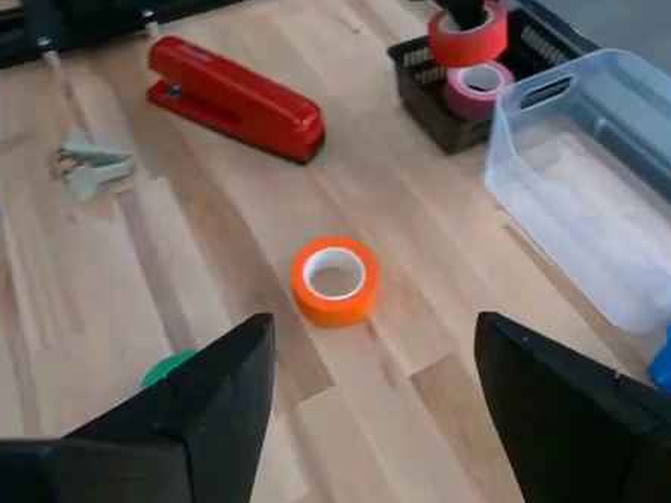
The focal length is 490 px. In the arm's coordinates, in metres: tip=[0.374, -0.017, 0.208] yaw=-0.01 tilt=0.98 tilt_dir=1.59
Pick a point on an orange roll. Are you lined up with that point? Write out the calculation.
Orange roll: pixel (333, 282)
Where the gripper would land if lowered straight down: (374, 496)
Offset right in the picture: about -0.024 m
Offset up in the picture: about 0.146 m
Picture right, in the arm's axes = (cos(yaw), sin(yaw)) = (cos(-0.01), sin(-0.01)) = (1.000, -0.010)
Picture up, in the arm's axes = (-sin(yaw), cos(yaw)) = (0.010, 1.000)
Move = offset right * picture right + offset up * picture up = -0.024 * (1.000, -0.010) + 0.146 * (0.010, 1.000) = (-0.023, 0.146) m
Target = tip + move = (0.374, -0.017) + (-0.023, 0.146) = (0.351, 0.129) m
Length of the move = sqrt((-0.023)^2 + 0.146^2) = 0.148 m
Lined up (within 0.02 m)? 0.148 >= 0.02, so no
